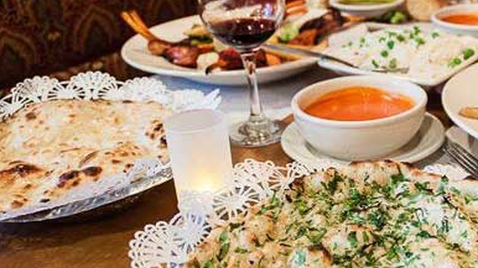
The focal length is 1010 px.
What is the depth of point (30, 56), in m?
1.58
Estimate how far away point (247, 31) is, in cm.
97.5
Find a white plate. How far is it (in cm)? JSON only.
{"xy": [170, 69], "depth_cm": 112.1}
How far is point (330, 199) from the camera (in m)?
0.81
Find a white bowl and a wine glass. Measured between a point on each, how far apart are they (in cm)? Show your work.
White bowl: at (359, 131), depth ≈ 90.1 cm
Wine glass: at (243, 25), depth ≈ 97.6 cm
Gap in the image plane ≈ 15.2 cm
Depth gap = 97.6 − 90.1 = 7.5 cm
Distance = √(gap in the image plane² + depth gap²) = √(15.2² + 7.5²) = 16.9 cm
